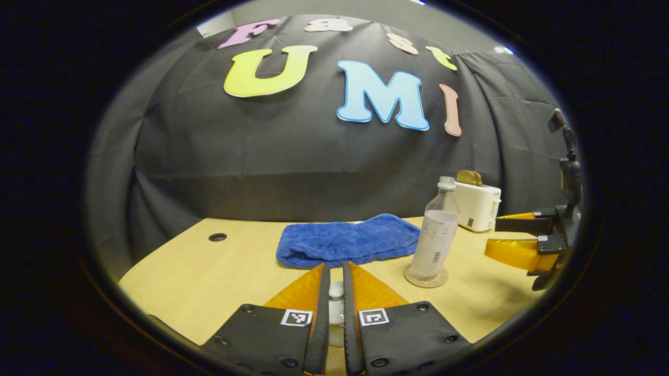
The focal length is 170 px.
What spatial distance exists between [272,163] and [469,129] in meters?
0.93

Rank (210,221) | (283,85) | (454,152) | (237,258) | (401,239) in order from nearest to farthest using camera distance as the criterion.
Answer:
1. (237,258)
2. (401,239)
3. (283,85)
4. (210,221)
5. (454,152)

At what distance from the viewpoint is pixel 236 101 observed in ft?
1.37

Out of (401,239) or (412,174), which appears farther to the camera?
(412,174)

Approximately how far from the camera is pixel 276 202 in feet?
1.78

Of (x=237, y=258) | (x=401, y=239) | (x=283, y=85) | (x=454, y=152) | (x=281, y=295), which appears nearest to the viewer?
(x=281, y=295)

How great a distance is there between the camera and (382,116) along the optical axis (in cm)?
52.7

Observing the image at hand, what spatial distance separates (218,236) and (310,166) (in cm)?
39.4

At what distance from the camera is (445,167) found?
2.024 feet

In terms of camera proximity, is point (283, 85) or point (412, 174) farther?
point (412, 174)

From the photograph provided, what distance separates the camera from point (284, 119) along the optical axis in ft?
1.59

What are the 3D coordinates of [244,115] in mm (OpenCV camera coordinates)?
(-303, -298, 446)

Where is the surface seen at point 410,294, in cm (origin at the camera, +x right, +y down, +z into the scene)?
(13.1, 20.1, 22.0)

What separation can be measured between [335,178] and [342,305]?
0.49 m

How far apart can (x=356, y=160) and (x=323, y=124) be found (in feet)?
0.58

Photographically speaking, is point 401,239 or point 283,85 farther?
point 283,85

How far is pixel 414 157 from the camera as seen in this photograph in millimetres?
586

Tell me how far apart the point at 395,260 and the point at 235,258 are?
0.37 metres

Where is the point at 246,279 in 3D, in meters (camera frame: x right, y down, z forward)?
(-0.170, 0.190, 0.250)

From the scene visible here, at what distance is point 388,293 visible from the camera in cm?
8.6

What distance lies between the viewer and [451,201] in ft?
0.73

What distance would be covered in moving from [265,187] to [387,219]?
1.346 feet

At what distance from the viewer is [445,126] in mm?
570
